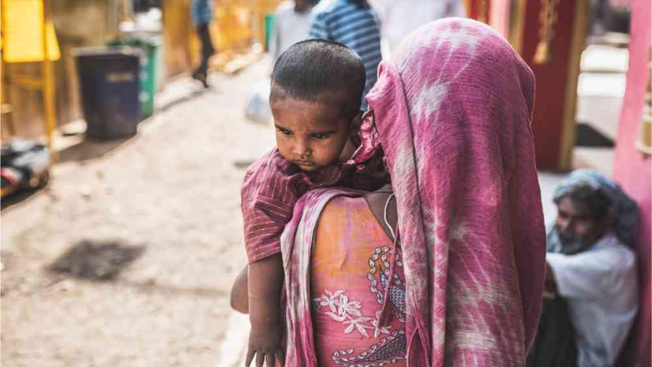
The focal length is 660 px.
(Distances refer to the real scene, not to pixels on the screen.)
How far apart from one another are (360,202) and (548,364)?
1.99 meters

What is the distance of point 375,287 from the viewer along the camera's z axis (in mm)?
1491

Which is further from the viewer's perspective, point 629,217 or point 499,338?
point 629,217

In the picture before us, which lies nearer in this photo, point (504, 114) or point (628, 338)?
point (504, 114)

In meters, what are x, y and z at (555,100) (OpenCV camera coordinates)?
(2.21, -0.80, 6.41)

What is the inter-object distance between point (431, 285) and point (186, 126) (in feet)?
28.8

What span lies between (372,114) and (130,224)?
15.1ft

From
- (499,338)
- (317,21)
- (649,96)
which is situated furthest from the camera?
(317,21)

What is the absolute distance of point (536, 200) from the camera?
1.48 meters

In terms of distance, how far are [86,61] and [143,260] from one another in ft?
13.9

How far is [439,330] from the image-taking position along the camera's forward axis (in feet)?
4.60

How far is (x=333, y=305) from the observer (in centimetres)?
153

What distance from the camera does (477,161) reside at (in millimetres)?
1372

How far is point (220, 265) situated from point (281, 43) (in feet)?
6.61

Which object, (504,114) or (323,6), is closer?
(504,114)

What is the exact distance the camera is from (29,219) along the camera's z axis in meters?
5.73

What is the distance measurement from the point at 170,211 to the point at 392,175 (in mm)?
4985

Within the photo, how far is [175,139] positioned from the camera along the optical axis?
8.97 meters

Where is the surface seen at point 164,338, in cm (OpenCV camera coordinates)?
(-96, 92, 397)

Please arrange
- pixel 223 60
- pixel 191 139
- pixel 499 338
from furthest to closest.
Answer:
pixel 223 60 > pixel 191 139 > pixel 499 338

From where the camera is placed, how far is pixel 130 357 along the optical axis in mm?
3734

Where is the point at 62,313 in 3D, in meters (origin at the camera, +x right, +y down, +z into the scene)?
(-1.66, 0.82, 4.19)

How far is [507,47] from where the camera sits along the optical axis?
1467 mm
